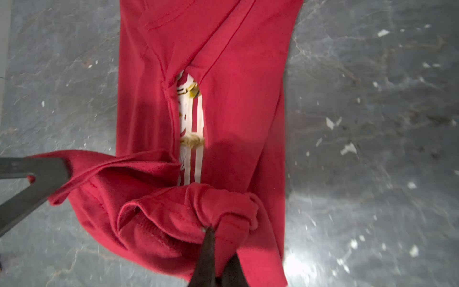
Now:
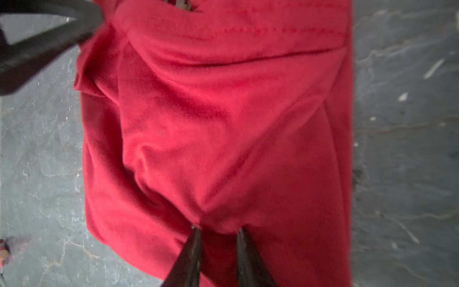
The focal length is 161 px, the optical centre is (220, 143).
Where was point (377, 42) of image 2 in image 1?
[297, 126]
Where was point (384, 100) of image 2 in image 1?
[301, 154]
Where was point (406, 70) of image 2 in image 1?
[309, 141]
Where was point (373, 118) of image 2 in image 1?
[296, 163]
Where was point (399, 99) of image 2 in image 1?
[307, 154]
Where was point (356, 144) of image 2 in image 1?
[289, 176]
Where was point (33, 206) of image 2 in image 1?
[38, 221]
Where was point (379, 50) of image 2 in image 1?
[298, 130]
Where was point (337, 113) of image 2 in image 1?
[280, 159]
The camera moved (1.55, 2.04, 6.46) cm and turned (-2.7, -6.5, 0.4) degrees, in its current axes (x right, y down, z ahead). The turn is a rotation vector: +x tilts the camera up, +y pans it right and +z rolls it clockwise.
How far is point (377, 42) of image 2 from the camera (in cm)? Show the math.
In image 1: (297, 126)
Lens distortion: small, but non-square pixels can throw off triangulation
Depth ≈ 7.2 cm
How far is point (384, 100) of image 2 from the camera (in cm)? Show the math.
In image 1: (301, 154)
Lens distortion: small
Corrected for the turn = (301, 154) rotated by (2.7, 6.5, -0.4) degrees = (325, 146)
Shift in x = 325 − 384 = -59 px
Pixels from centre = 325 − 220 = 105 px
Depth = (focal length × move right − pixels from centre × move ahead) / shift = (161 × 1.55 − 105 × 6.46) / (-59) = (249.55 − 678.3) / (-59) = -428.75 / (-59) = 7.3 cm
